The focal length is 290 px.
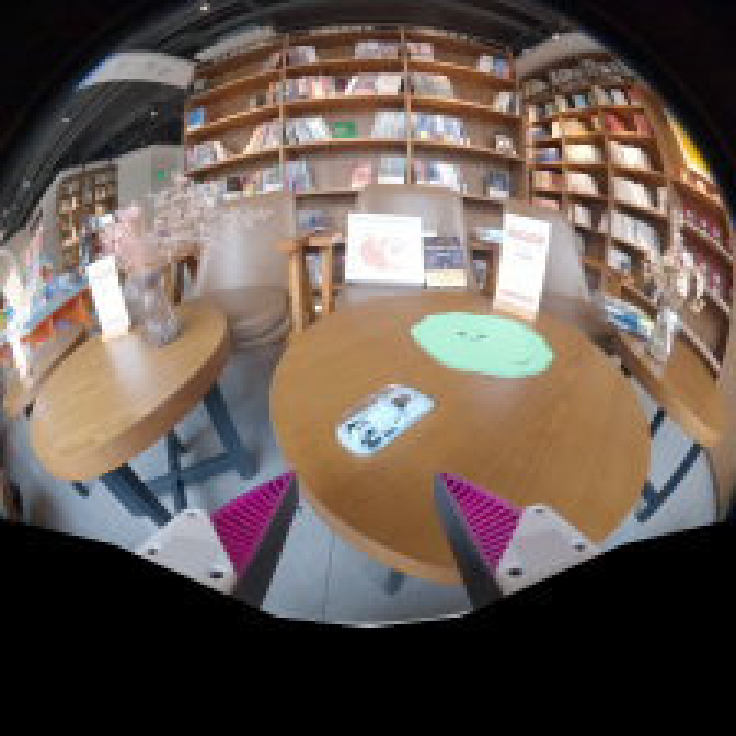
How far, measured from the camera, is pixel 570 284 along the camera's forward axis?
108.4 cm

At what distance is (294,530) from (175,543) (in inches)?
29.68

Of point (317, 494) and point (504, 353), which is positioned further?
point (504, 353)

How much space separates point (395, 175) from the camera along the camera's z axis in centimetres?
165.3

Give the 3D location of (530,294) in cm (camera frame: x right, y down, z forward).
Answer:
(35.1, -15.8, 53.8)

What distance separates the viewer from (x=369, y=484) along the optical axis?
0.244m

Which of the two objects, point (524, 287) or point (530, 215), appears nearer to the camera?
point (524, 287)

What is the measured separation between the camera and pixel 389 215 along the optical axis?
3.508ft

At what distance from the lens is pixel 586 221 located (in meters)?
2.051

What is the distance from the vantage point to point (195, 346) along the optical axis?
0.456m

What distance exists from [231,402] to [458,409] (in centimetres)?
111.2

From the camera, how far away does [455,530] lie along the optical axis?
10.7cm

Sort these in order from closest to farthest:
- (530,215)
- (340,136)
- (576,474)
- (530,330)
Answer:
(576,474) → (530,330) → (530,215) → (340,136)

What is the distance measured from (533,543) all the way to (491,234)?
0.936 metres

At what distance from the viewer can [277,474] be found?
86.1 centimetres

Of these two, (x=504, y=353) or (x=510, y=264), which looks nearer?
(x=504, y=353)

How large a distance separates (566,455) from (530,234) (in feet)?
1.465

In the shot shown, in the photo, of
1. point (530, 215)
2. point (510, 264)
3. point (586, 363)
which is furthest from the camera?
point (530, 215)

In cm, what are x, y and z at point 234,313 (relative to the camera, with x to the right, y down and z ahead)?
(-43.0, -17.2, 84.9)

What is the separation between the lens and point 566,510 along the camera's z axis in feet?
0.637

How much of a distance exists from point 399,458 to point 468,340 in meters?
0.274

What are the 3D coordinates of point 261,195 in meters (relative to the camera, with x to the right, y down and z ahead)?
(-0.477, -0.763, 1.049)

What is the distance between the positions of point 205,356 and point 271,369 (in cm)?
99.1
